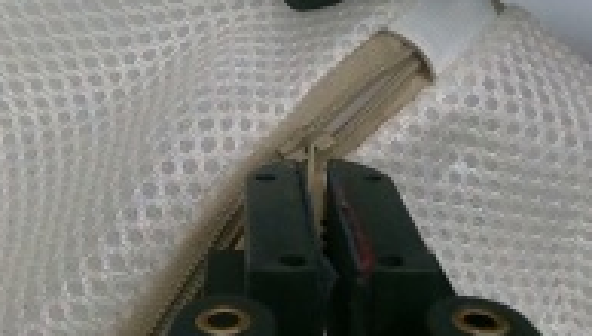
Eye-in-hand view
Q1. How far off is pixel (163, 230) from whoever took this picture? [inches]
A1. 4.8 inches

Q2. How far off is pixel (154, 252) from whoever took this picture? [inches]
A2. 4.8 inches

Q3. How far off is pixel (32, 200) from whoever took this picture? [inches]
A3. 5.6 inches

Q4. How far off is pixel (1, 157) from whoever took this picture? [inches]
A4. 5.7 inches

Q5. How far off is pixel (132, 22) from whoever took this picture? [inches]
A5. 5.8 inches

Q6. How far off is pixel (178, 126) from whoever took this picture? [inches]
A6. 5.4 inches

